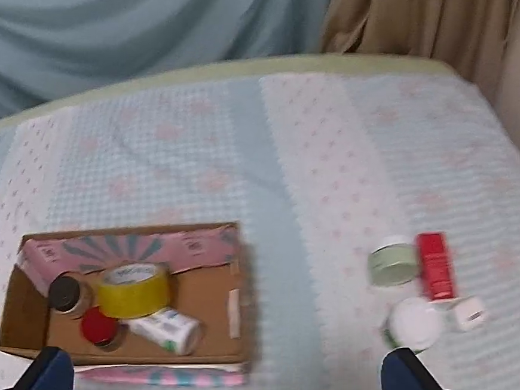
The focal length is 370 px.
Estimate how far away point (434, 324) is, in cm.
39.2
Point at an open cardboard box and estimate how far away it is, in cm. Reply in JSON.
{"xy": [24, 318], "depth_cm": 44.4}
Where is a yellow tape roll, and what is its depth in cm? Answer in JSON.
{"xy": [134, 294], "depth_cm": 44.1}
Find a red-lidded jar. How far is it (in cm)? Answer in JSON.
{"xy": [100, 328], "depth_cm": 45.3}
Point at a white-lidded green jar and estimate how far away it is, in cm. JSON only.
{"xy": [415, 325], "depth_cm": 39.8}
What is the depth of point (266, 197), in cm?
57.8
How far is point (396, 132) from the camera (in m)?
0.623
